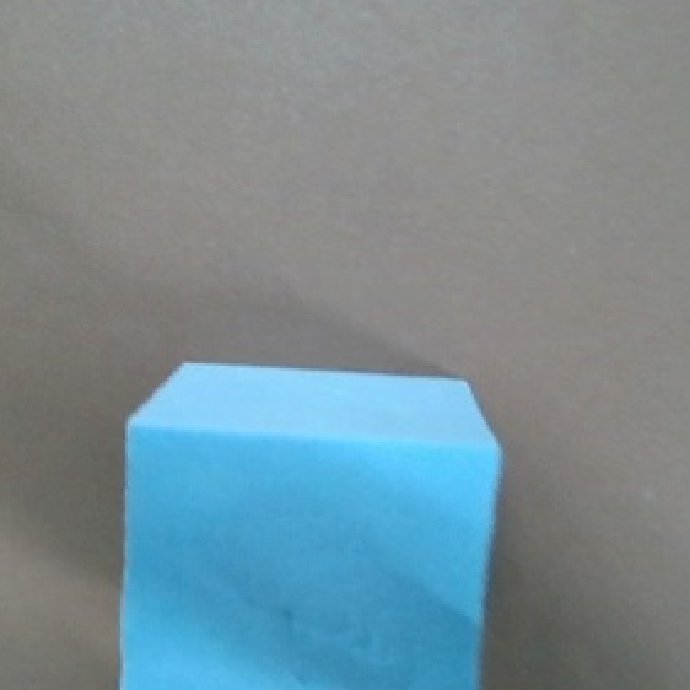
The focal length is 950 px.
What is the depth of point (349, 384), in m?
0.195
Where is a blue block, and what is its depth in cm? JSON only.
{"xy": [308, 509], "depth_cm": 15.1}
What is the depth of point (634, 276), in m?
0.201
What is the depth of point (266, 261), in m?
0.203
